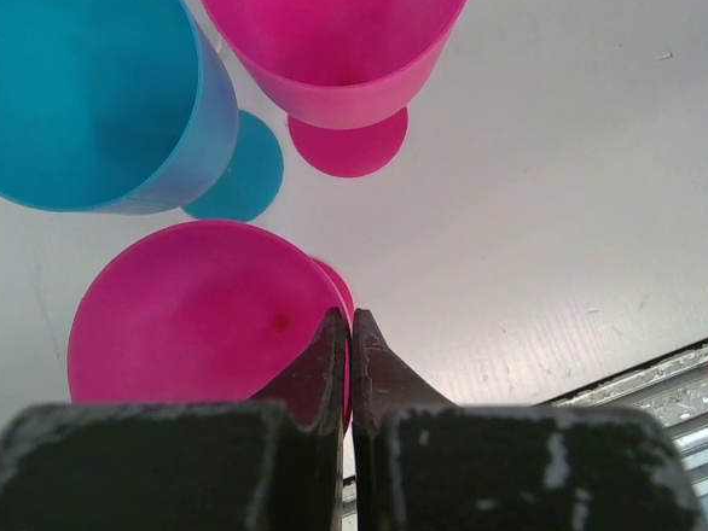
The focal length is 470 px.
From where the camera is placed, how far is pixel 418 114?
0.972 feet

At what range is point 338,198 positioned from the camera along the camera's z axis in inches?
11.70

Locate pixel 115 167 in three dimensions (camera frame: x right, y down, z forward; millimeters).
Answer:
(-97, -40, 191)

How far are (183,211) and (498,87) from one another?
0.21 m

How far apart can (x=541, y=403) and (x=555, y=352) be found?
1.33 inches

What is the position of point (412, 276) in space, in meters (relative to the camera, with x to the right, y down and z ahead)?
(0.037, 0.007, 0.297)

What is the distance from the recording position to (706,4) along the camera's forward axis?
294 millimetres

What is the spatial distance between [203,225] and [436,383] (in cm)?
20.3

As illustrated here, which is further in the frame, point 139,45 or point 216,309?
point 139,45

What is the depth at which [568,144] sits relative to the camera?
11.64 inches

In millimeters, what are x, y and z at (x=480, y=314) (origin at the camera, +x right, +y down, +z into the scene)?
(80, 31, 297)

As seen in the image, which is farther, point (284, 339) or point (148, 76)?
point (148, 76)

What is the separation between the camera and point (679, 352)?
297 mm

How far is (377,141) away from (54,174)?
0.605ft

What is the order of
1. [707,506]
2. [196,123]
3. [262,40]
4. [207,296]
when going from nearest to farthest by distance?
[196,123], [207,296], [262,40], [707,506]

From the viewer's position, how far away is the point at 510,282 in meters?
0.30

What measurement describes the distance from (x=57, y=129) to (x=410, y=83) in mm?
130

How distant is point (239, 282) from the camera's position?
0.16 metres

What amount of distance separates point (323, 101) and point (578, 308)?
0.23 m

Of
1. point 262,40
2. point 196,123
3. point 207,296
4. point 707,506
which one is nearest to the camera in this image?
point 196,123

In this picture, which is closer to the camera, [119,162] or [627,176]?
[119,162]

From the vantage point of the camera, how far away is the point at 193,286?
154 millimetres

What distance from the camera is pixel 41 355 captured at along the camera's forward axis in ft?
0.98
